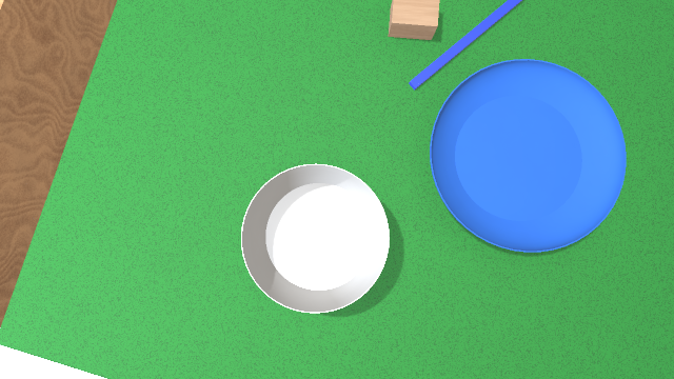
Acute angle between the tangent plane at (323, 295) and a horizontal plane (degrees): 76°
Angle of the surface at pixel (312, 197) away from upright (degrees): 90°
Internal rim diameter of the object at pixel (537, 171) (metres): 0.23 m
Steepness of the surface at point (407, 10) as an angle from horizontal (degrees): 0°
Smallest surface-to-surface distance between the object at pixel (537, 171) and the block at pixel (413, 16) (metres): 0.07 m
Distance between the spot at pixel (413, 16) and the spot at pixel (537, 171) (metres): 0.25 m
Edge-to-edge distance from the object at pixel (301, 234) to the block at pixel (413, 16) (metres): 0.20 m
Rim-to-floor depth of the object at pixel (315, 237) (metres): 0.08 m
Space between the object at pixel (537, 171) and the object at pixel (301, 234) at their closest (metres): 0.08 m
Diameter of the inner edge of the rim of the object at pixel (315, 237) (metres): 0.15 m
